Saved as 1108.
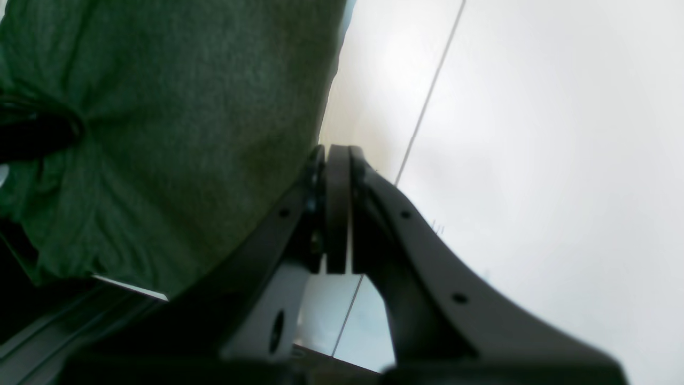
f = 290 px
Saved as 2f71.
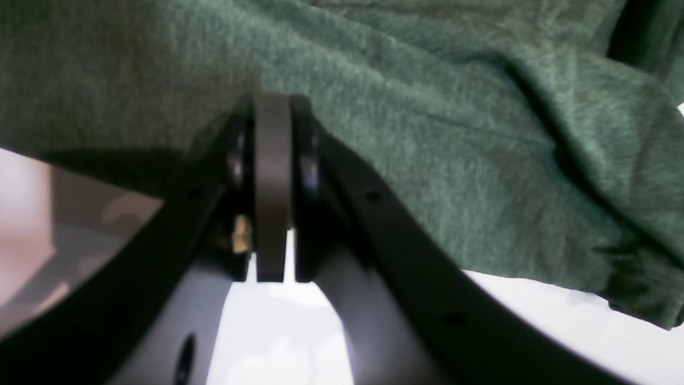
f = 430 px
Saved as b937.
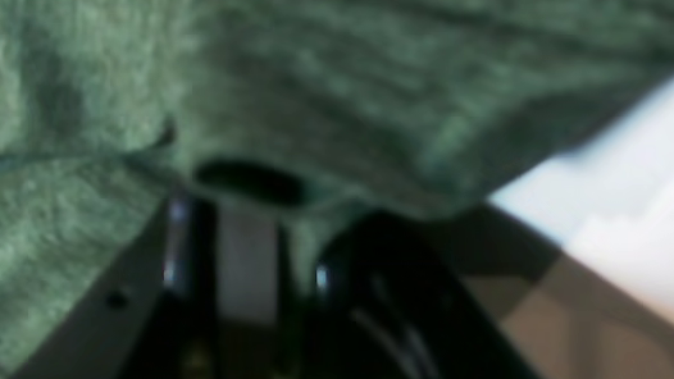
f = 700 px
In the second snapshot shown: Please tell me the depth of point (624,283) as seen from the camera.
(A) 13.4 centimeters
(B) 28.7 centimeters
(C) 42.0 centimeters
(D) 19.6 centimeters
D
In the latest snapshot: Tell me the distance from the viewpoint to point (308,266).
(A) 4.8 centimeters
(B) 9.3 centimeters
B
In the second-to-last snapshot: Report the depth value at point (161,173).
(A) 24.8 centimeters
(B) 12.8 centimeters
B
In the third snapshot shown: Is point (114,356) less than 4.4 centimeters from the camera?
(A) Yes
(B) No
B
